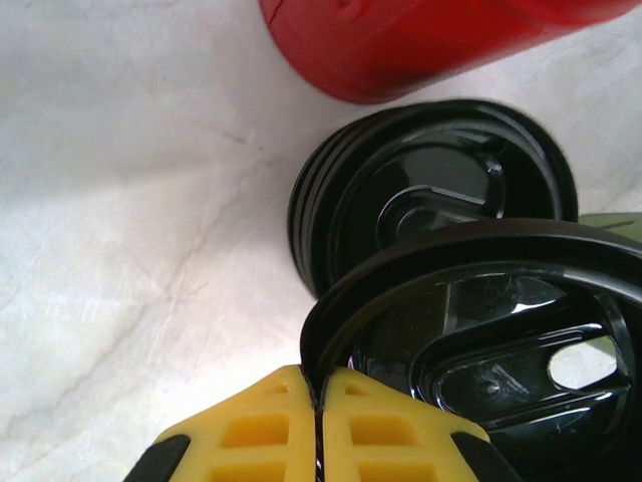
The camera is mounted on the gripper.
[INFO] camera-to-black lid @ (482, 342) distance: 3.8 inches
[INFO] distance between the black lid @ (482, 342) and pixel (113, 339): 5.2 inches
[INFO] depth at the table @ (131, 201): 5.8 inches
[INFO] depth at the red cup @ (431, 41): 3.9 inches
